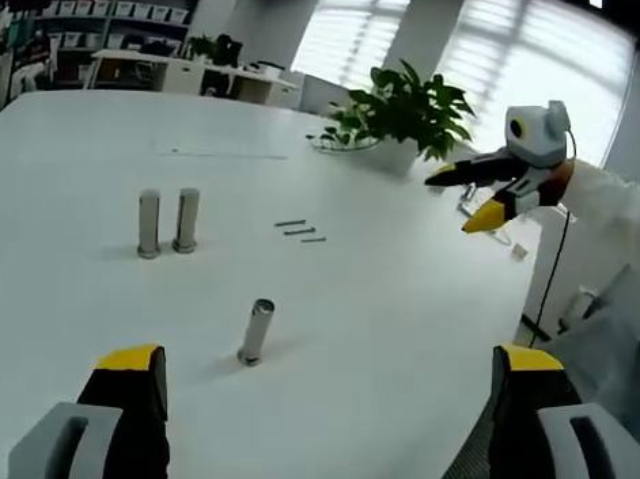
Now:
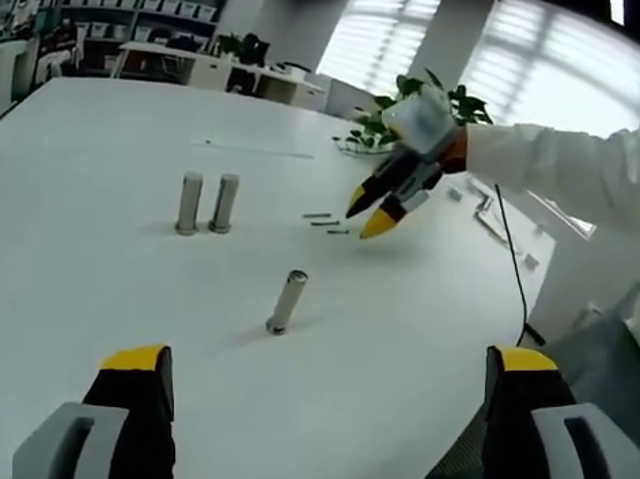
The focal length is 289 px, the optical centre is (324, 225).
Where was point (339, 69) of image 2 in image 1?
[312, 65]
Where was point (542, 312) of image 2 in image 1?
[535, 303]
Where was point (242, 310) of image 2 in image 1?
[211, 339]
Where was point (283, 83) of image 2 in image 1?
[257, 82]
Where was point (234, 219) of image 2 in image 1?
[199, 235]
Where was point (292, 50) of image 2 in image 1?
[265, 49]
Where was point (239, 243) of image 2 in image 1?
[206, 262]
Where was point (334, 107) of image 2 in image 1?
[309, 104]
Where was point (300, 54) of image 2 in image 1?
[274, 52]
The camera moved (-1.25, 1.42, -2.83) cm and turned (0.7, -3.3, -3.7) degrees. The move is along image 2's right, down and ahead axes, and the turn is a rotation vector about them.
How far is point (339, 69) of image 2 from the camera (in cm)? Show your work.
Same point in image 1: (312, 65)
Lens distortion: too large to triangulate
Depth by eye: about 356.1 cm
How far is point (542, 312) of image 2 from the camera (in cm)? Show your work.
Same point in image 1: (535, 303)
Lens distortion: too large to triangulate
Depth by eye: about 174.8 cm
